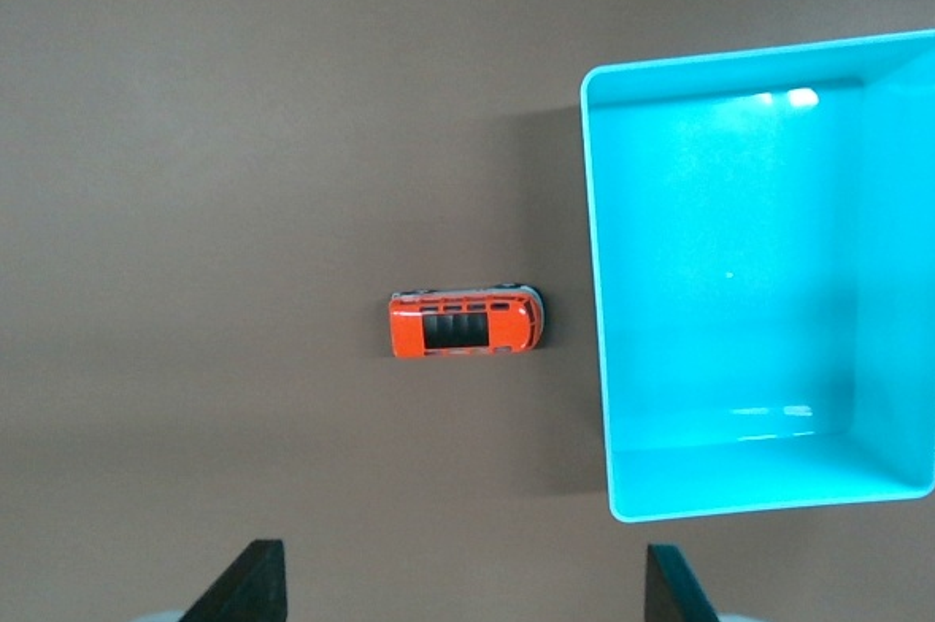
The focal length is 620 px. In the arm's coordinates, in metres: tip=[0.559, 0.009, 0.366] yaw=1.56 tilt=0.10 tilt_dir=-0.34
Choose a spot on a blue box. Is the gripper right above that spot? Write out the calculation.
Blue box: pixel (773, 188)
Going straight down, the gripper lands at: (506, 325)
Gap right in the picture ≈ 0.216 m
Gap up in the picture ≈ 0.102 m
Picture right, in the arm's axes = (cos(yaw), sin(yaw)) = (cos(1.56), sin(1.56)) = (0.011, 1.000)
Picture up, in the arm's axes = (-sin(yaw), cos(yaw)) = (-1.000, 0.011)
Move = gap right · picture right + gap up · picture up = 0.216 · (0.011, 1.000) + 0.102 · (-1.000, 0.011) = (-0.100, 0.217) m
New position = tip + move = (0.559, 0.009) + (-0.100, 0.217) = (0.459, 0.226) m
Distance to move = √((-0.100)² + 0.217²) = 0.239 m
Lined up (within 0.02 m)? 0.239 ≥ 0.02, so no
